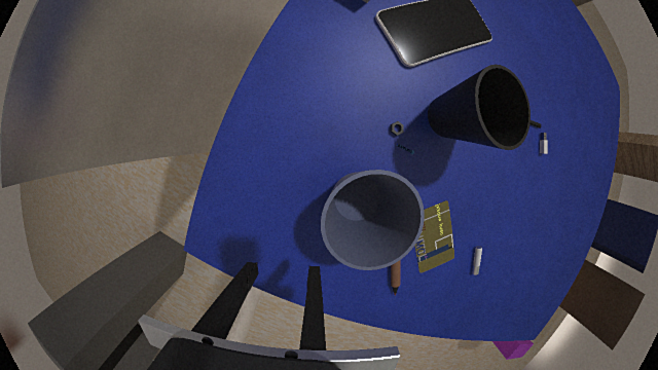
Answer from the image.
Tell me the distance from the camera to the battery located at 477,260.
[A] 251 mm [B] 143 mm [C] 46 mm [D] 81 mm
[A] 251 mm
Need depth of the nut located at 400,125 from the camera.
[A] 449 mm [B] 108 mm [C] 221 mm
[C] 221 mm
What's the range from the camera to the phone located at 432,29?
[A] 198 mm [B] 93 mm
[A] 198 mm
Is pixel 149,268 or the cup located at 372,219 the nearer one?
[A] pixel 149,268 [B] the cup located at 372,219
[B] the cup located at 372,219
The phone located at 432,29 is how far from the plug located at 543,144?
[A] 239 mm [B] 425 mm
[A] 239 mm
